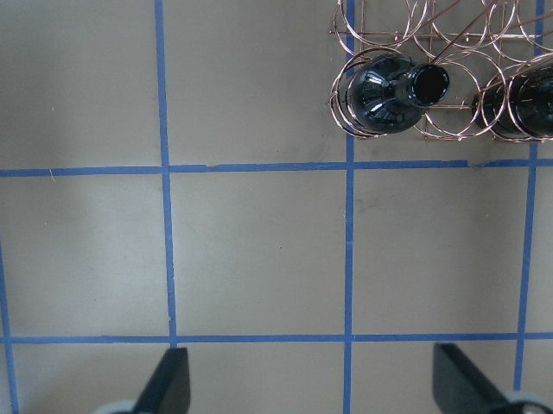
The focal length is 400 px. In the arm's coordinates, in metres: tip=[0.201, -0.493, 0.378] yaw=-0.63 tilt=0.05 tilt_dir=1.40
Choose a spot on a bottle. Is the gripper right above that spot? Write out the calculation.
Bottle: pixel (392, 90)
Spot straight below the gripper: (294, 230)
Offset right in the image: about 0.081 m
Offset up in the image: about 0.141 m
Image right, in the arm's axes = (cos(yaw), sin(yaw)) = (cos(-0.63), sin(-0.63)) = (0.808, -0.589)
Image up, in the arm's axes = (-sin(yaw), cos(yaw)) = (0.589, 0.808)
Move = offset right * image right + offset up * image up = 0.081 * (0.808, -0.589) + 0.141 * (0.589, 0.808) = (0.148, 0.066) m
New position = tip + move = (0.201, -0.493) + (0.148, 0.066) = (0.349, -0.427) m
Length of the move = sqrt(0.148^2 + 0.066^2) = 0.162 m
Lined up (within 0.02 m)? 0.162 >= 0.02, so no
